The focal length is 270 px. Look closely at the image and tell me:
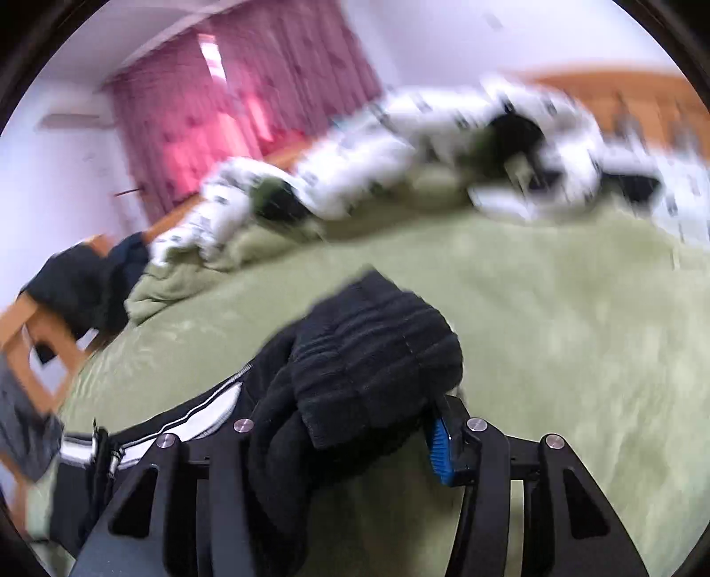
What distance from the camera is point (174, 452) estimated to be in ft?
0.196

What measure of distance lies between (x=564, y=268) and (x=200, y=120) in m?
2.558

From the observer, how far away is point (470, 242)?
424 mm

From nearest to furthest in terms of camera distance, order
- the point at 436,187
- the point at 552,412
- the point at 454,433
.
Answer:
the point at 454,433 → the point at 552,412 → the point at 436,187

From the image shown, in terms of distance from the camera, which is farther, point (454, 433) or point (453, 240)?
point (453, 240)

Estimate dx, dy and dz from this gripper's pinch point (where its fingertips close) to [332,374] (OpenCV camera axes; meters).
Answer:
(-0.010, -0.013, -0.041)

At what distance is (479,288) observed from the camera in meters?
0.315

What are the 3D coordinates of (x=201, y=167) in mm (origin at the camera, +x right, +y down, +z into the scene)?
(-1335, -1136, 1821)

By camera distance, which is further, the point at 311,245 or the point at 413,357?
the point at 311,245

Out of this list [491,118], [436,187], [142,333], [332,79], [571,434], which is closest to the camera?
[571,434]

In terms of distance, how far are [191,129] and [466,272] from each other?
97.16 inches

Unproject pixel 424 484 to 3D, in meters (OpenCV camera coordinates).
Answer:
(0.044, 0.124, 0.153)

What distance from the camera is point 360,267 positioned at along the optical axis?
18.51 inches

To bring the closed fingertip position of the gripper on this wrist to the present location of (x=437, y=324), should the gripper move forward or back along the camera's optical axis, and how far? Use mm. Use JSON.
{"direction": "back", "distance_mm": 33}

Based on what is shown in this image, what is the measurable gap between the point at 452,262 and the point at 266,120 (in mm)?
2180

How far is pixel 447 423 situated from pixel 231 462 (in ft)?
0.228

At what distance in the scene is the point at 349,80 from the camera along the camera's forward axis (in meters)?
1.742

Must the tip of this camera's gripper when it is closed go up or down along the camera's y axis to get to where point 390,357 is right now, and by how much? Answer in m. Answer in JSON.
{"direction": "up", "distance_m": 0.018}

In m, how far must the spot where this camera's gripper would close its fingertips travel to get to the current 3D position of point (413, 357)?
0.047

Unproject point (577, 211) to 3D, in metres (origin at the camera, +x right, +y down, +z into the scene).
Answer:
(0.406, -0.168, 0.368)

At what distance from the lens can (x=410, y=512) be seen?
138 mm

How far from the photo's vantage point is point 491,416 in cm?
17.7

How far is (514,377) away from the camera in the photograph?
0.197 metres

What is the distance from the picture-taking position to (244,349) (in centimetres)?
37.1

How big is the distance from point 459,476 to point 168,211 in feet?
8.767

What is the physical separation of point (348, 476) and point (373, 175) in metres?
0.487
